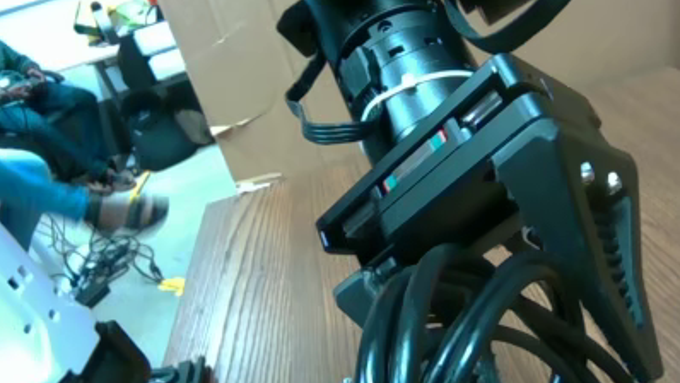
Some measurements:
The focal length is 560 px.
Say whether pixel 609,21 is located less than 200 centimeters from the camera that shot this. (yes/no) Yes.
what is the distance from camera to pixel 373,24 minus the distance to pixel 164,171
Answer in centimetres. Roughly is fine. Approx. -349 centimeters.
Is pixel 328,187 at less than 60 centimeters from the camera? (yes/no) No.
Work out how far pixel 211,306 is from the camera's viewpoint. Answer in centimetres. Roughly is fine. Approx. 67 centimeters.
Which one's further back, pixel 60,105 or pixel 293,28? Pixel 60,105.
